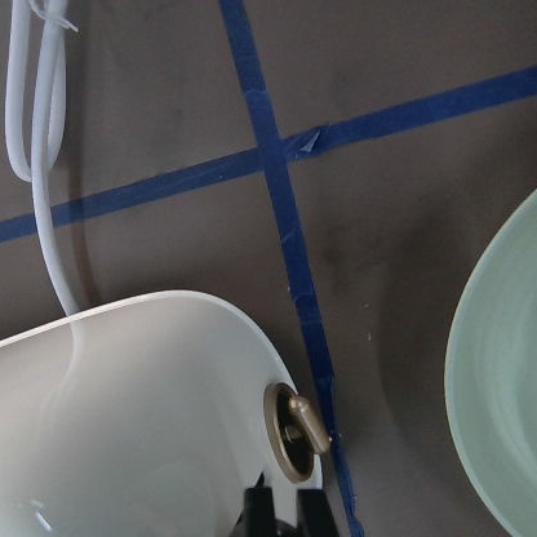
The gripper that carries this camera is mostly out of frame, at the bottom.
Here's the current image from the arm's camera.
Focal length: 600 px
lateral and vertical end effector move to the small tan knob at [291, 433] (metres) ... 0.008 to the right, then 0.005 up
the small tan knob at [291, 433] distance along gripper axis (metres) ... 0.070
